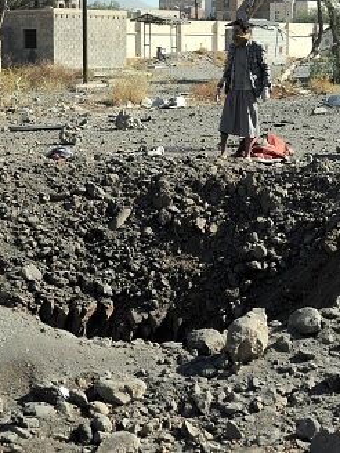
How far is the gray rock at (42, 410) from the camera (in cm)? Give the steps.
Edge pixels: (24, 408), (56, 413)
Physical size ≈ 14.1 cm
Size in pixels = √((56 − 24)² + (413 − 408)²) = 32 px
Focal length ≈ 970 px
Depth = focal length × physical size / size in pixels = 970 × 14.1 / 32 = 427.4 cm
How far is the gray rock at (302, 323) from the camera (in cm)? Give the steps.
Edge pixels: (287, 321), (322, 321)
Physical size ≈ 17.4 cm
Size in pixels = 322 − 287 = 35 px
Depth = focal length × physical size / size in pixels = 970 × 17.4 / 35 = 482.2 cm
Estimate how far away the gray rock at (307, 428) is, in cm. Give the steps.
Edge pixels: (294, 428), (321, 428)
Physical size ≈ 10.7 cm
Size in pixels = 321 − 294 = 27 px
Depth = focal length × physical size / size in pixels = 970 × 10.7 / 27 = 384.4 cm
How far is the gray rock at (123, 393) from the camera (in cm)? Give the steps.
Edge pixels: (93, 389), (146, 389)
Physical size ≈ 23.4 cm
Size in pixels = 146 − 93 = 53 px
Depth = focal length × physical size / size in pixels = 970 × 23.4 / 53 = 428.3 cm
